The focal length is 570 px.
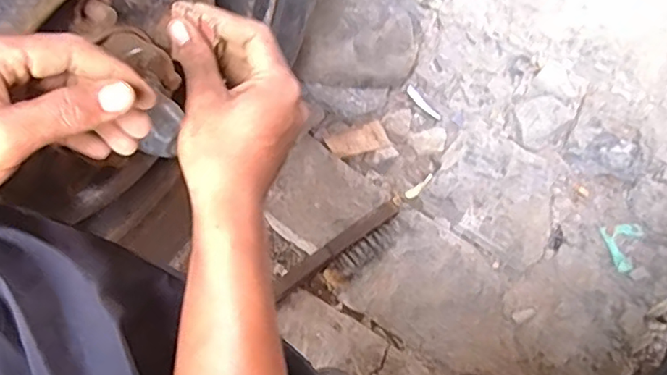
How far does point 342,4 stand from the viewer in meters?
0.897

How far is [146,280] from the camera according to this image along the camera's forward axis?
38.7 cm

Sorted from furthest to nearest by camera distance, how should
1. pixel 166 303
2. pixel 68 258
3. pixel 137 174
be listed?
pixel 137 174
pixel 166 303
pixel 68 258

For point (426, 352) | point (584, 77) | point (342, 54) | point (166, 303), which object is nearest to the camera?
point (166, 303)

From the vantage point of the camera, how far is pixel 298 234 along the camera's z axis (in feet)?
2.641

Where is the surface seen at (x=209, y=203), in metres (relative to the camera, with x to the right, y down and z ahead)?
(-0.075, 0.009, 0.345)

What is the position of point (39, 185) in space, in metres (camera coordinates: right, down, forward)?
(-0.251, -0.002, 0.483)

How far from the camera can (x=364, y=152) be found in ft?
2.955

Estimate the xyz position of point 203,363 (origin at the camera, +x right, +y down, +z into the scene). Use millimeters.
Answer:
(-78, 105, 344)

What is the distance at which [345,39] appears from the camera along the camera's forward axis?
873mm

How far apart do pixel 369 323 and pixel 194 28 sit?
0.504 metres

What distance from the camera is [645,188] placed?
33.68 inches

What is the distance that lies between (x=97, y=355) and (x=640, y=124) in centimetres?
88.4

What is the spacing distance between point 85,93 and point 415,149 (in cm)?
71.2

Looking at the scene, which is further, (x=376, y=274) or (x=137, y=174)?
(x=376, y=274)

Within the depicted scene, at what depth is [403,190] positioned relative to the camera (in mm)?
898

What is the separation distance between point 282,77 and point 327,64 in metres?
0.515

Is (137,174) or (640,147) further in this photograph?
(640,147)

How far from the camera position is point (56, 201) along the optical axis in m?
0.508

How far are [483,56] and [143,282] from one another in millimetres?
787

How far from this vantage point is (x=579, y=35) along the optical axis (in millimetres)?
1035

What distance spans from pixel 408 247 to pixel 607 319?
0.918ft

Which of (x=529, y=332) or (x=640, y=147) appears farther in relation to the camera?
(x=640, y=147)
